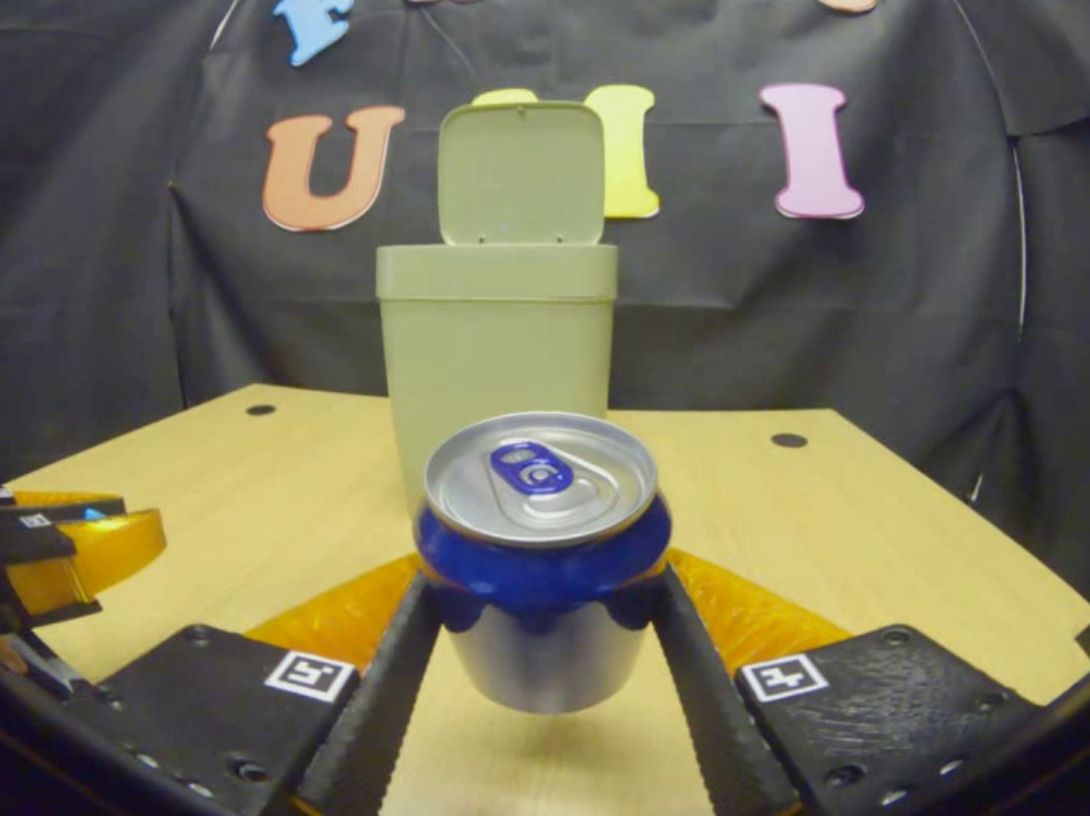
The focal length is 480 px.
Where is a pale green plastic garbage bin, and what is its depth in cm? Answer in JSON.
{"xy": [498, 299], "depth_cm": 35.7}
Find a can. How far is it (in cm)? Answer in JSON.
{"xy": [545, 513], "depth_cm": 10.2}
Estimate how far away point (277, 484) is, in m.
0.48
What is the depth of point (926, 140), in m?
0.61
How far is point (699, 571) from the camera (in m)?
0.12
